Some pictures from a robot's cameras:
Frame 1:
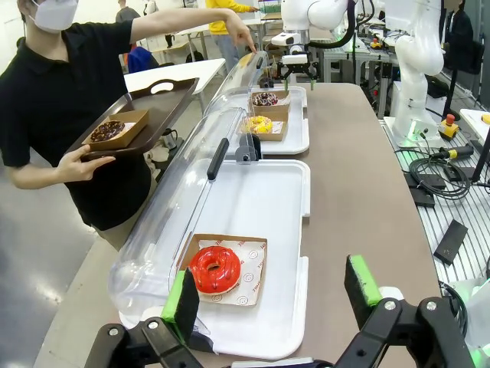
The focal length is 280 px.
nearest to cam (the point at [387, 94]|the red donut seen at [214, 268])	red donut seen at [214, 268]
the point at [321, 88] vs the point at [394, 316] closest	point at [394, 316]
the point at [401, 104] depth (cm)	92.0
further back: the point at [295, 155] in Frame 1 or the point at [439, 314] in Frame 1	point at [295, 155] in Frame 1
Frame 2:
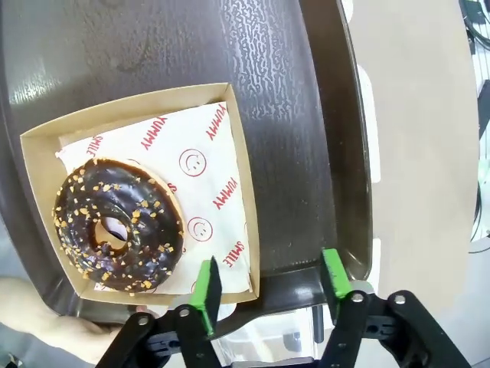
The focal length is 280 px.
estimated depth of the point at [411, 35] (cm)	32.9
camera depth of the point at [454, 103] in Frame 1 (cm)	275.7
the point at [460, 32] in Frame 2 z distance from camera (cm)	31.8
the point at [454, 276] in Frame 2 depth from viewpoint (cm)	47.2
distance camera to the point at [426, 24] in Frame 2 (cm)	32.0
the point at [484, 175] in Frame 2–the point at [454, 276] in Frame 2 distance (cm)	28.0
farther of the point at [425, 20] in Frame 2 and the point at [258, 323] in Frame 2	point at [258, 323] in Frame 2
